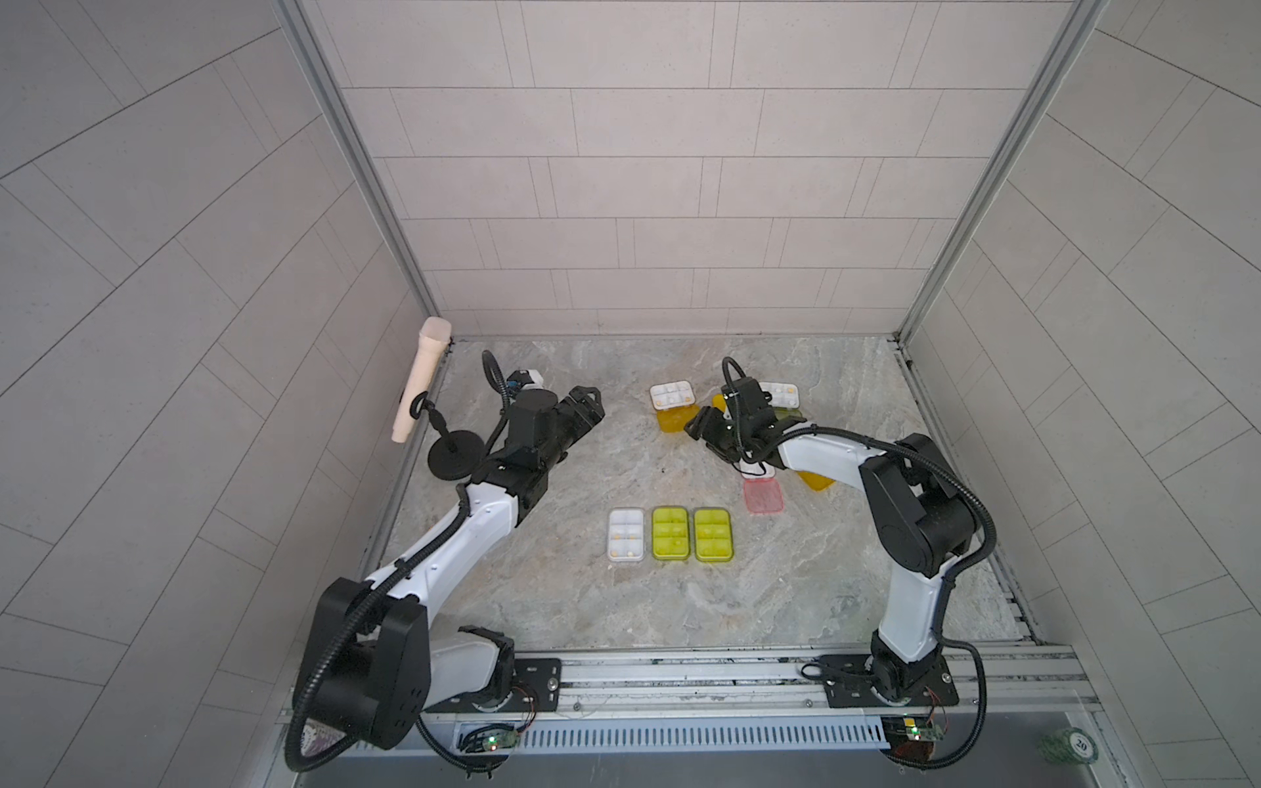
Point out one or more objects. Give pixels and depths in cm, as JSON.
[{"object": "clear white pillbox", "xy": [625, 523], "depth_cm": 89.8}, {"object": "black microphone stand", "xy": [454, 456], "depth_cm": 98.7}, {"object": "beige microphone", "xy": [435, 332], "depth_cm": 79.4}, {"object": "pink pillbox", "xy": [762, 495], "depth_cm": 95.4}]
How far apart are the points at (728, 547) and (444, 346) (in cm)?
60.6
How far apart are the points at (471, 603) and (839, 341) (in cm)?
100.3
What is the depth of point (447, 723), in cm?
70.7
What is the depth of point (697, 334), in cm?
126.0
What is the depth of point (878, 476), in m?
0.516
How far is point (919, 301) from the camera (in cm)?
117.0
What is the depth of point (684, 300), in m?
1.182
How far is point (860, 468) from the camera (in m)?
0.538
